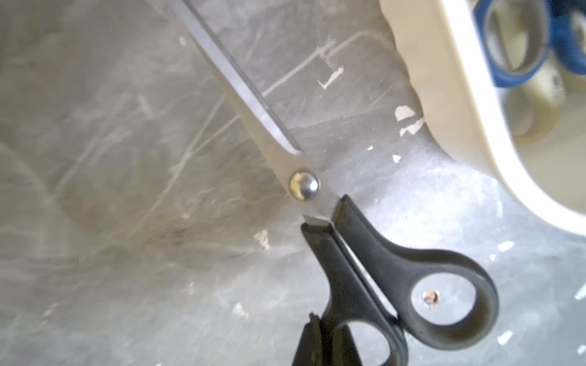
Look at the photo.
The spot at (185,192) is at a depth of 0.138 meters.
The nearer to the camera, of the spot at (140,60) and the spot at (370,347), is the spot at (140,60).
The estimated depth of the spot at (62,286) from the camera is 0.151 meters.
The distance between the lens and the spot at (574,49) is 0.088 meters.
